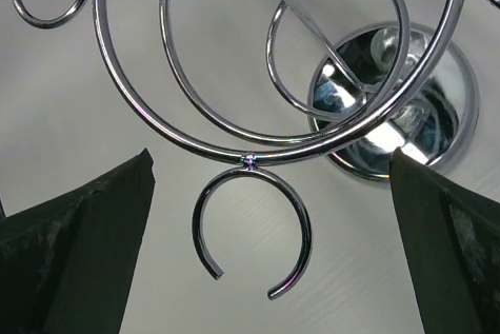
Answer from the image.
**can u tell if the rack at (427, 124) is left or right of gripper**
Pretty sure it's right.

**How far in the gripper's pointing direction does the rack at (427, 124) lie beyond the fingertips? Use cm.**
12.2 cm in the pointing direction.

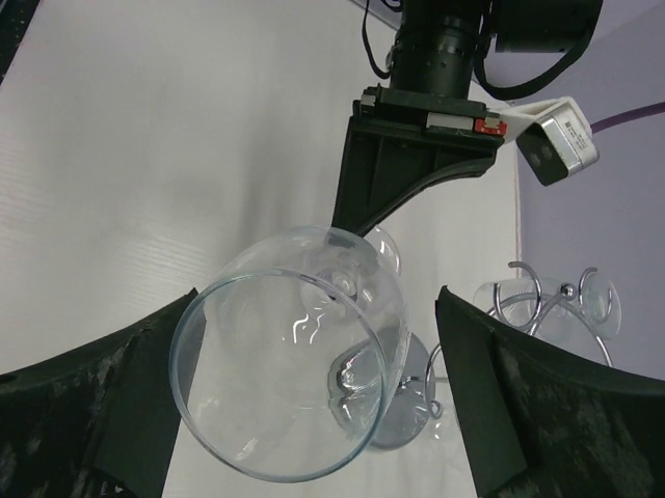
**can u tell if the chrome rack at (552, 302) is left or right of gripper**
Pretty sure it's right.

**How far in the gripper's pointing direction does the chrome rack at (552, 302) lie beyond the fingertips? Use cm.**
7.0 cm in the pointing direction.

